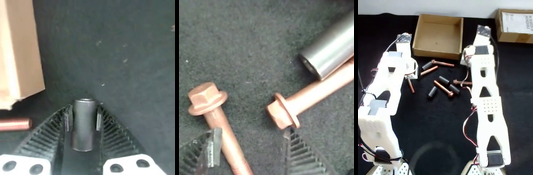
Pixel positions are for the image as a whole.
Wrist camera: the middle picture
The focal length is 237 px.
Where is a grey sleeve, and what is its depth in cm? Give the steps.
Position in the image: (340, 43)
Opposite edges: (329, 27), (352, 56)
Size in the image = √((352 − 329)² + (56 − 27)²) = 37 px
Actual size ≈ 1.7 cm
Distance from the camera = focal length × actual size ÷ size in the image = 237 × 1.7 ÷ 37 = 10.9 cm
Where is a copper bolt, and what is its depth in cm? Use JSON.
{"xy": [225, 144], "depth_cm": 12.4}
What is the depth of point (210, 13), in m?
0.110
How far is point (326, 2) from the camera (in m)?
0.110
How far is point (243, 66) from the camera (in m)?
0.118
